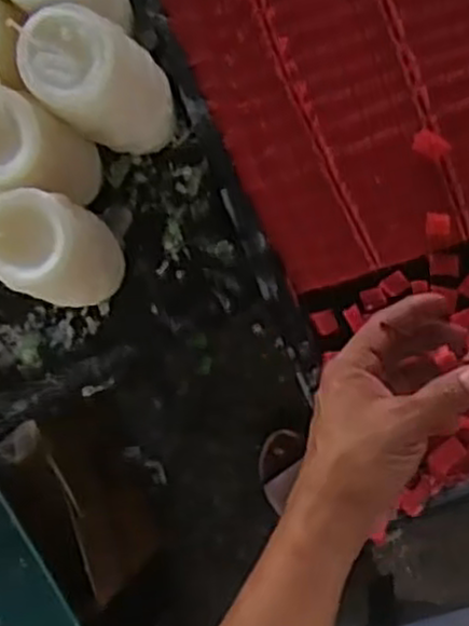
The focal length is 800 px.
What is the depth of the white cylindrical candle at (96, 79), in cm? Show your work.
Edge pixels: (27, 19), (169, 143)
Real size ≈ 12.4 cm
Size in the image = √((169 − 27)² + (143 − 19)²) = 189 px
Depth = focal length × real size / size in the image = 800 × 12.4 / 189 = 52.5 cm
